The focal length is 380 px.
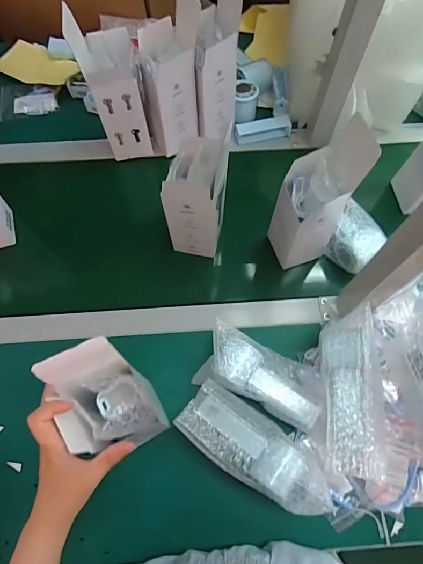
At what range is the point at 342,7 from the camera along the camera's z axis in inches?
20.62

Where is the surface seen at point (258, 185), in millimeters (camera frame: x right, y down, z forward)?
(113, -233, 912)

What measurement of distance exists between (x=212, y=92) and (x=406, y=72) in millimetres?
315

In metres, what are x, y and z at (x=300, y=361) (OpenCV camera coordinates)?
(0.133, 0.120, 0.564)

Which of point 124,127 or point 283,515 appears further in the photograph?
point 124,127

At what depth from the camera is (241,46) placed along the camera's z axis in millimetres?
821

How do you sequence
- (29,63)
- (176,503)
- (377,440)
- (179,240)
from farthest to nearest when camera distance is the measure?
(29,63)
(179,240)
(176,503)
(377,440)

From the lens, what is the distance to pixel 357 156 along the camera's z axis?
0.441m

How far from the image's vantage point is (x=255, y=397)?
0.498 meters

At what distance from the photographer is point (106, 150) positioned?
27.41 inches

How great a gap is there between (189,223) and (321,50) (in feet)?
1.122

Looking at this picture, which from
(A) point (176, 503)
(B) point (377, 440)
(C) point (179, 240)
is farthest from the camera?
(C) point (179, 240)

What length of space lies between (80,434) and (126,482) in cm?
18.0

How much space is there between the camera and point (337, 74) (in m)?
0.580

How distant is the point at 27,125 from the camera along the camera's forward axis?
72.6 centimetres

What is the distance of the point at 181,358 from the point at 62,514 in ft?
0.905

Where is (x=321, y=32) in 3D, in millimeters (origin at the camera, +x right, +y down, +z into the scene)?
(163, -370, 564)

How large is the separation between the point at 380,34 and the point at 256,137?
0.248m

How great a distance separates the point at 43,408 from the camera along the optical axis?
351 mm

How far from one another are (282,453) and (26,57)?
2.918 ft

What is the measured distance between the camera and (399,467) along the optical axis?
488 mm

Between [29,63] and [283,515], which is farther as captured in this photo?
[29,63]

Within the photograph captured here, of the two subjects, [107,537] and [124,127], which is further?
[124,127]
